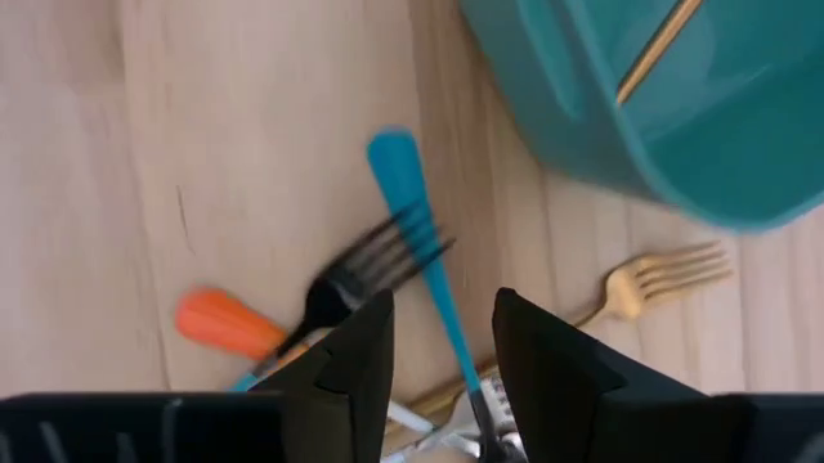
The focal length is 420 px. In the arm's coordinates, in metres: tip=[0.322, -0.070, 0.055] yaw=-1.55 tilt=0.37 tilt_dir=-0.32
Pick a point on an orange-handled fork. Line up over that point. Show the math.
Orange-handled fork: pixel (229, 323)
Spot straight below the gripper: (415, 277)
Gap right in the image ~ -0.073 m
Gap up in the image ~ -0.016 m
Image right, in the arm's axes = (cos(yaw), sin(yaw)) = (cos(-1.55), sin(-1.55)) = (0.021, -1.000)
Image up, in the arm's axes = (-sin(yaw), cos(yaw)) = (1.000, 0.021)
Move = gap right * image right + gap up * image up = -0.073 * (0.021, -1.000) + (-0.016) * (1.000, 0.021) = (-0.018, 0.073) m
Goal = tip + move = (0.322, -0.070) + (-0.018, 0.073) = (0.304, 0.003) m
Distance to move = sqrt((-0.018)**2 + 0.073**2) = 0.075 m
Lined up already (within 0.02 m)? 0.075 >= 0.02, so no
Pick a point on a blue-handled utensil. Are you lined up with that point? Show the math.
Blue-handled utensil: pixel (410, 207)
Spot straight below the gripper: (415, 277)
Gap right in the image ~ -0.001 m
Gap up in the image ~ 0.029 m
Image right, in the arm's axes = (cos(yaw), sin(yaw)) = (cos(-1.55), sin(-1.55)) = (0.021, -1.000)
Image up, in the arm's axes = (-sin(yaw), cos(yaw)) = (1.000, 0.021)
Move = gap right * image right + gap up * image up = -0.001 * (0.021, -1.000) + 0.029 * (1.000, 0.021) = (0.029, 0.002) m
Goal = tip + move = (0.322, -0.070) + (0.029, 0.002) = (0.351, -0.068) m
Distance to move = sqrt(0.029**2 + 0.002**2) = 0.029 m
Lined up (within 0.02 m)? 0.029 >= 0.02, so no
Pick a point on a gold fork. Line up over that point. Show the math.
Gold fork: pixel (650, 286)
Spot straight below the gripper: (415, 277)
Gap right in the image ~ 0.108 m
Gap up in the image ~ -0.005 m
Image right, in the arm's axes = (cos(yaw), sin(yaw)) = (cos(-1.55), sin(-1.55)) = (0.021, -1.000)
Image up, in the arm's axes = (-sin(yaw), cos(yaw)) = (1.000, 0.021)
Move = gap right * image right + gap up * image up = 0.108 * (0.021, -1.000) + (-0.005) * (1.000, 0.021) = (-0.003, -0.108) m
Goal = tip + move = (0.322, -0.070) + (-0.003, -0.108) = (0.319, -0.178) m
Distance to move = sqrt((-0.003)**2 + (-0.108)**2) = 0.108 m
Lined up already (within 0.02 m)? 0.108 >= 0.02, so no
